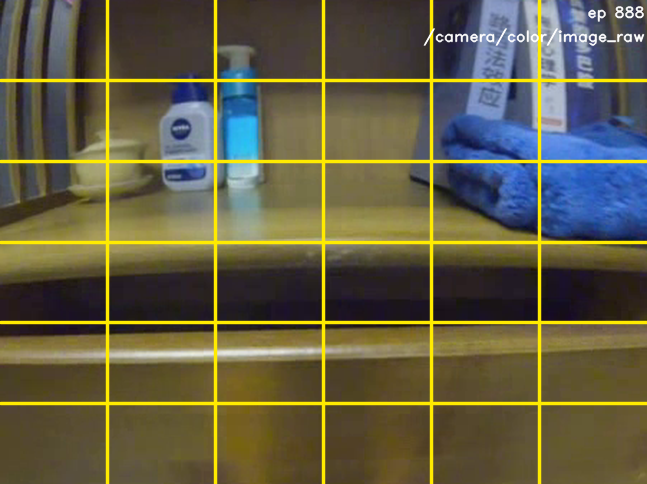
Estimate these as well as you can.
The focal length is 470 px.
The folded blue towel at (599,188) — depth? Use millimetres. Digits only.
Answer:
204
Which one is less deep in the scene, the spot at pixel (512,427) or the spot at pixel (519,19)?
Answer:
spot at pixel (512,427)
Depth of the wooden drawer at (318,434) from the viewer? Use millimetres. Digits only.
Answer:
114
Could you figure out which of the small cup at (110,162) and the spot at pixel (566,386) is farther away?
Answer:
small cup at (110,162)
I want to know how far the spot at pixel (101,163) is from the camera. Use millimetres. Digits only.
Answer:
434
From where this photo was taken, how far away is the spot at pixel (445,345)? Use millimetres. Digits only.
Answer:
113
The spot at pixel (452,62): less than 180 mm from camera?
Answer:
Nope
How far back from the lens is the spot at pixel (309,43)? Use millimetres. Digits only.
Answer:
519
